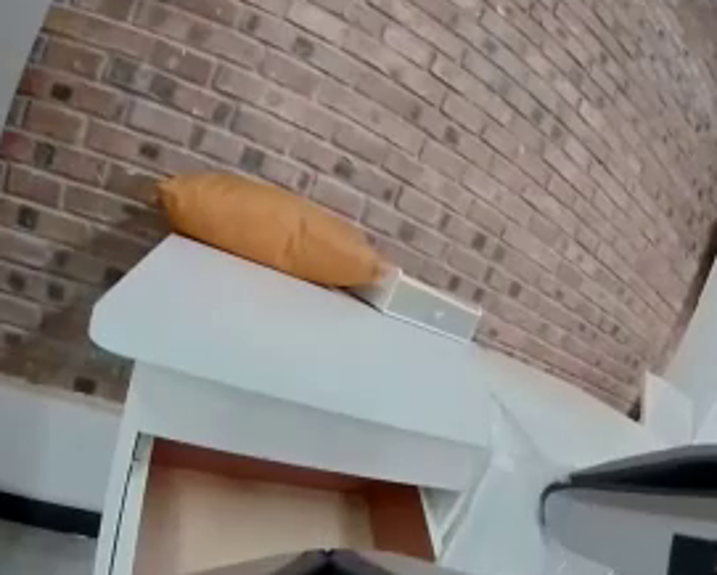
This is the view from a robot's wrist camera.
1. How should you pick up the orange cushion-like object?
Pinch the soft middle gently and lift.
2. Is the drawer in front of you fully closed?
No, it's open.
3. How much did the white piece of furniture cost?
I can't tell that from a photo.
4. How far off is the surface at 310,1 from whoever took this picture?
71.3 centimeters
